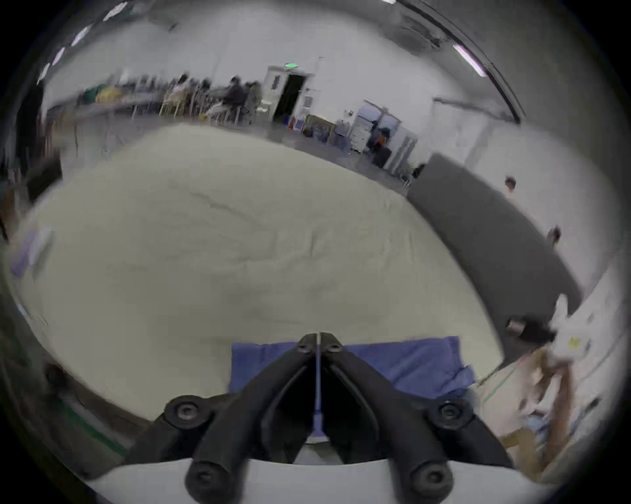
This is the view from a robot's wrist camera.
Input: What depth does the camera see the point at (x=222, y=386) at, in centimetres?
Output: Roughly 18.5 cm
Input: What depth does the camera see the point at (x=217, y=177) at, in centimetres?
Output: Roughly 54.7 cm
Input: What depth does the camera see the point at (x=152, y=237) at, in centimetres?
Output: Roughly 28.8 cm
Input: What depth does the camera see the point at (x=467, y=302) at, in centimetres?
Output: Roughly 64.4 cm
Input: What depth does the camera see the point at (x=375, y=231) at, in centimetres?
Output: Roughly 70.1 cm
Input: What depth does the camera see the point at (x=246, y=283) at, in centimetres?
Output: Roughly 32.2 cm
